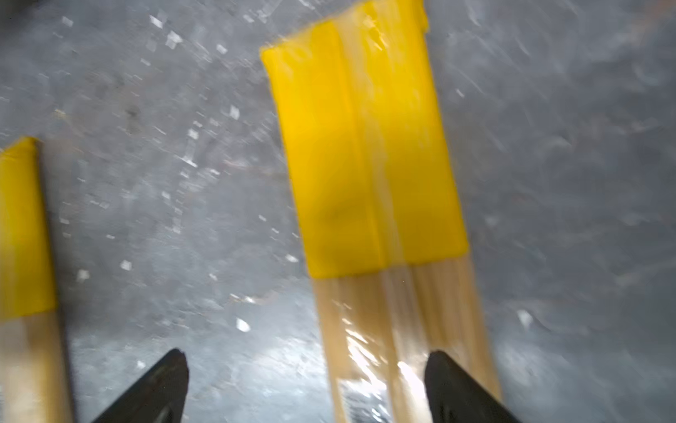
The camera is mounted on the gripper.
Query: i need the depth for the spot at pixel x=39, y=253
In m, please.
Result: 0.215 meters.
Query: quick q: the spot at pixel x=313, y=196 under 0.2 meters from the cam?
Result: Yes.
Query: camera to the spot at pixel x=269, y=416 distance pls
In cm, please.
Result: 17.7 centimeters.
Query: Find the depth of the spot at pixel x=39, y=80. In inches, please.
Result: 9.3 inches.
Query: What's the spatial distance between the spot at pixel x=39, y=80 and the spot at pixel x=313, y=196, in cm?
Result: 30.7 centimeters.
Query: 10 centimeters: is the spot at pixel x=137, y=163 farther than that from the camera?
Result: Yes.
